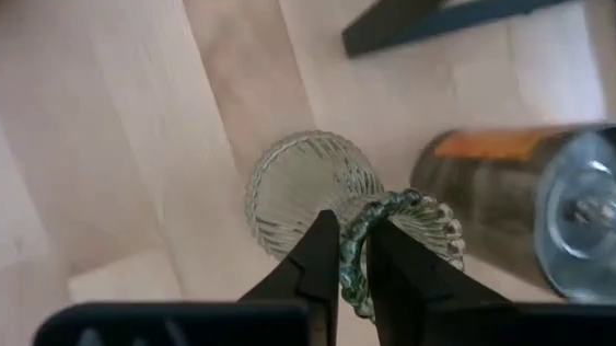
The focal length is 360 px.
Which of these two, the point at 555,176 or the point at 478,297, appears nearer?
the point at 478,297

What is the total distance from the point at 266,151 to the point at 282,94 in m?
0.032

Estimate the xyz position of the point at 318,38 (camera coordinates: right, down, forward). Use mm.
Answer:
(6, -74, 196)

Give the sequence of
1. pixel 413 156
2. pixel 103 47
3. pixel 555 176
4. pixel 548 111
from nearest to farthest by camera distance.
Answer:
pixel 555 176 < pixel 103 47 < pixel 413 156 < pixel 548 111

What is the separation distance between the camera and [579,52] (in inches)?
9.47

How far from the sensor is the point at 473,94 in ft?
0.728

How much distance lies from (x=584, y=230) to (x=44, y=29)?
0.250 meters

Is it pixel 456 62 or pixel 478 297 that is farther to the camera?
pixel 456 62

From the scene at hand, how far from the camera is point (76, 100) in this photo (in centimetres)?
17.0

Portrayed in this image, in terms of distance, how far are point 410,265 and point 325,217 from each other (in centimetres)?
3.5

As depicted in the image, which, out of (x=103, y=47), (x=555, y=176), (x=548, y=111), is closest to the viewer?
(x=555, y=176)

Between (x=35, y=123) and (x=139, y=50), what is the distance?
0.186 feet

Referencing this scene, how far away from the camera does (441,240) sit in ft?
0.351

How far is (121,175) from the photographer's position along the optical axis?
177mm

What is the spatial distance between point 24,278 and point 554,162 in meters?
0.236

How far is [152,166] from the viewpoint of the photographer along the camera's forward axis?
0.180 metres

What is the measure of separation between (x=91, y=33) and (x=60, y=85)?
0.028 metres

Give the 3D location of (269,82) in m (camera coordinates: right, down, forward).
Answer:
(-0.020, -0.048, 0.191)

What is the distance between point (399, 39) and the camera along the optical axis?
0.206 meters

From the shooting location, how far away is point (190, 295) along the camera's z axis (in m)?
0.188

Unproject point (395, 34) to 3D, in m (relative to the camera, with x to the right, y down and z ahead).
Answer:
(0.038, -0.061, 0.154)

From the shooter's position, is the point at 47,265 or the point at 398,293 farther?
the point at 47,265

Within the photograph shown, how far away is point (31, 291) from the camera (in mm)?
171
